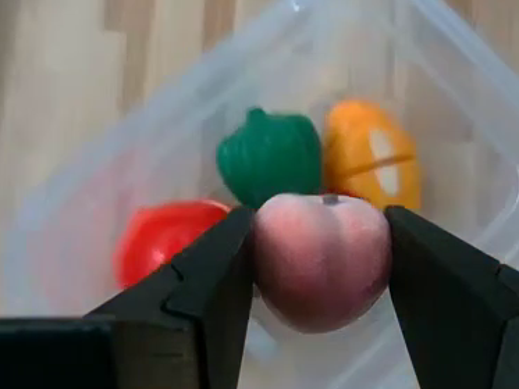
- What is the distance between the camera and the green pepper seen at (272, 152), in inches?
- 7.5 in
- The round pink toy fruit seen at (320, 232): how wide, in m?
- 0.028 m
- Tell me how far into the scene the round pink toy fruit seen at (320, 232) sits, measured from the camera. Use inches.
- 3.6 in
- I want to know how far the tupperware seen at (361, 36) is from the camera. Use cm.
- 24.7 cm
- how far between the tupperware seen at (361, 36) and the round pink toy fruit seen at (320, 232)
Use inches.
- 7.0 in
